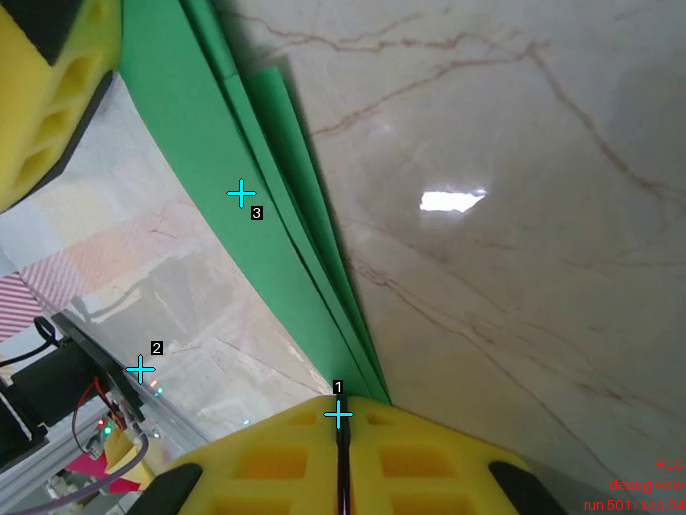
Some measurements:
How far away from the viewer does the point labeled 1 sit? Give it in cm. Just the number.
8.1

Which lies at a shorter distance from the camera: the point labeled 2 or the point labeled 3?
point labeled 3

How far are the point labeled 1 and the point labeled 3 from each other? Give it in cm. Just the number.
4.6

